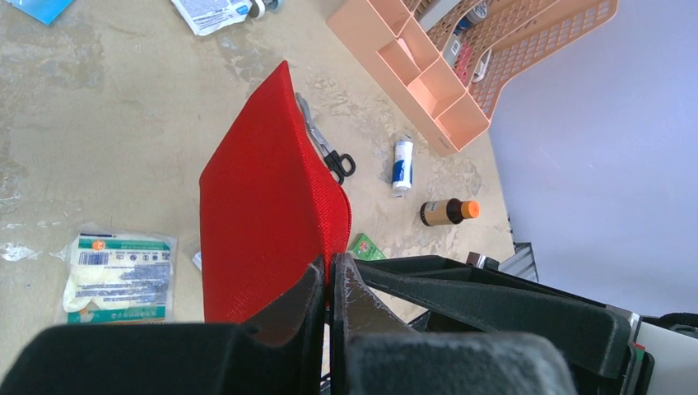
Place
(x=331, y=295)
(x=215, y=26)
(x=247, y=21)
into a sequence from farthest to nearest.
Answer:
1. (x=247, y=21)
2. (x=215, y=26)
3. (x=331, y=295)

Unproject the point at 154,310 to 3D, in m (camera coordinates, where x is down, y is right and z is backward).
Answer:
(0.114, -0.207, -0.364)

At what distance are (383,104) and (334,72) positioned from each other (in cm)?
10.5

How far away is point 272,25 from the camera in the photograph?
0.496m

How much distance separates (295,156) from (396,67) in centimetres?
46.9

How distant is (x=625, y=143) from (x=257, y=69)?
26.22 inches

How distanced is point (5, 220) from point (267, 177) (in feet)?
0.955

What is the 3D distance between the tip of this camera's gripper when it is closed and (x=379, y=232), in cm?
43.0

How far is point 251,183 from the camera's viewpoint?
19.3cm

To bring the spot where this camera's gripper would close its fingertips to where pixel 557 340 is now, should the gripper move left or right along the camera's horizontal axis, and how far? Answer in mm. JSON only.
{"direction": "right", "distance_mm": 82}

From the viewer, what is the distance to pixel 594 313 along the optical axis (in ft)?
0.406

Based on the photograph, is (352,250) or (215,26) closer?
(215,26)

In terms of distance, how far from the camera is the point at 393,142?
2.029 ft

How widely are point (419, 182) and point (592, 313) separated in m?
0.530

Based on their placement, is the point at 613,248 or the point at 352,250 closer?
the point at 352,250

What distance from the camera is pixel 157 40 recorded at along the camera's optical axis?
1.318ft

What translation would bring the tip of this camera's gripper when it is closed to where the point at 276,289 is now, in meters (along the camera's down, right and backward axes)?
(0.016, -0.028, -0.015)

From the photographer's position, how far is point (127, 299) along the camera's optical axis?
0.349 meters

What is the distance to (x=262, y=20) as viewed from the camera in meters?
0.488

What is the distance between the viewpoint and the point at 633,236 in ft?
2.226

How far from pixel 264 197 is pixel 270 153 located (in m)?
0.025

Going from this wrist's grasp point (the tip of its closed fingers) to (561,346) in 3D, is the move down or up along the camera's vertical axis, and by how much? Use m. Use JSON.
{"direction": "down", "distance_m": 0.028}

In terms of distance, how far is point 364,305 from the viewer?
0.302 feet

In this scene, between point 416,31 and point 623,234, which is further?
point 623,234

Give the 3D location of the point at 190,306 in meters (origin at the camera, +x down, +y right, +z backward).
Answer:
(0.118, -0.182, -0.391)

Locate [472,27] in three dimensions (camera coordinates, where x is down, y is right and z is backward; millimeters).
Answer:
(-356, 242, -723)

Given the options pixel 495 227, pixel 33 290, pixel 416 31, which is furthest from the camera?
pixel 495 227
